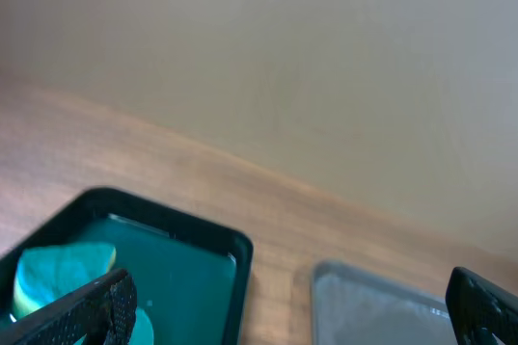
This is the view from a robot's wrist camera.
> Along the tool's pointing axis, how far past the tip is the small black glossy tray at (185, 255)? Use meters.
0.200m.
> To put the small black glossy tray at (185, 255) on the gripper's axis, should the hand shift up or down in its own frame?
Down.
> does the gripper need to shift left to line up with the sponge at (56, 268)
Yes.
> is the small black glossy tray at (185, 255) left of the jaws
Yes.
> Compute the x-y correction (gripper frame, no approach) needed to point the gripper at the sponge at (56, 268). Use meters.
0.182m left / 0.099m down.
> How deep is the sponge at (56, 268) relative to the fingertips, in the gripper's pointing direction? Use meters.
0.112m.
